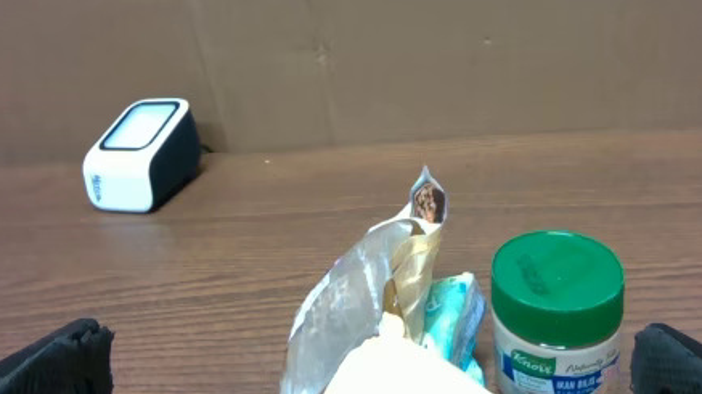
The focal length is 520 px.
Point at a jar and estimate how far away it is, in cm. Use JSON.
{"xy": [558, 272], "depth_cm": 26.2}
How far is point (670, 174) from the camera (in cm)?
49.6
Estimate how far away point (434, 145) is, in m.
0.623
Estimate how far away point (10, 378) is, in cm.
7.0
